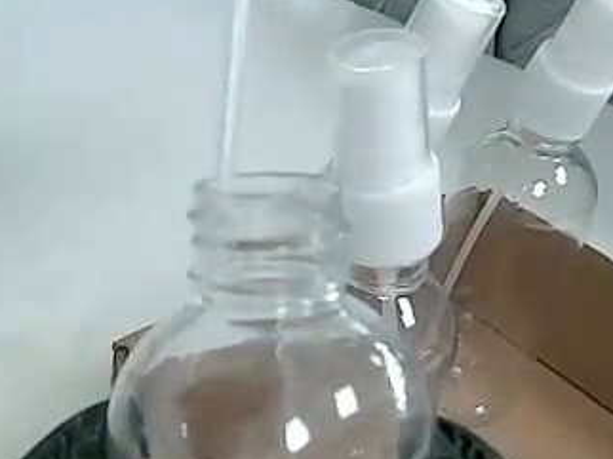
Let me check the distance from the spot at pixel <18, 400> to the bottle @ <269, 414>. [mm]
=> Approx. 186 millimeters
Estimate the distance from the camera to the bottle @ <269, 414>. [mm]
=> Approx. 109 millimeters
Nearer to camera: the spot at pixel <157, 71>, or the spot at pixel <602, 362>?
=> The spot at pixel <602, 362>
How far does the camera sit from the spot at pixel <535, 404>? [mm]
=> Approx. 306 millimeters
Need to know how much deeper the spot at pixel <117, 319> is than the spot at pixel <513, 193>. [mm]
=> Approx. 58 millimeters
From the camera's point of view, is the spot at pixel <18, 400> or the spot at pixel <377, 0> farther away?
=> The spot at pixel <377, 0>
